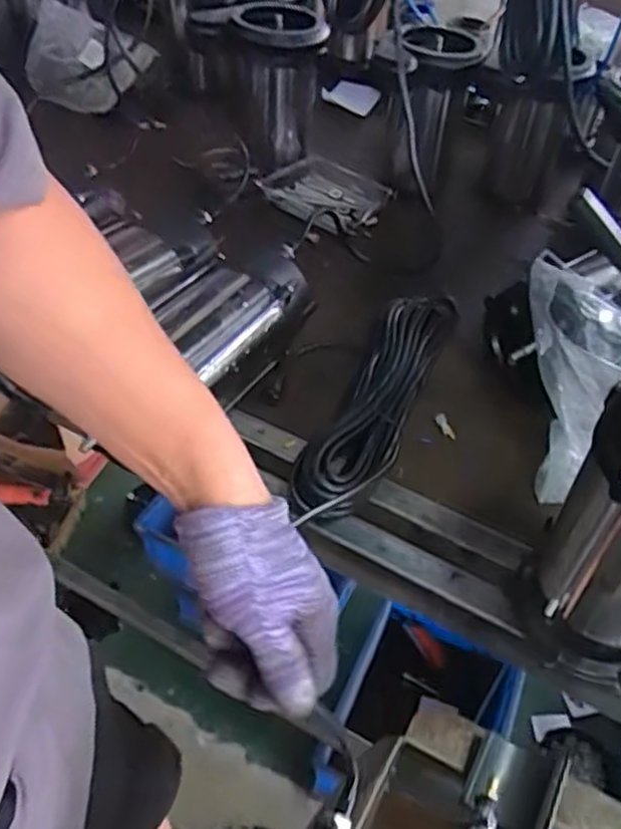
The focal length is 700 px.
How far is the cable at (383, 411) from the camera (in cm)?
80.2
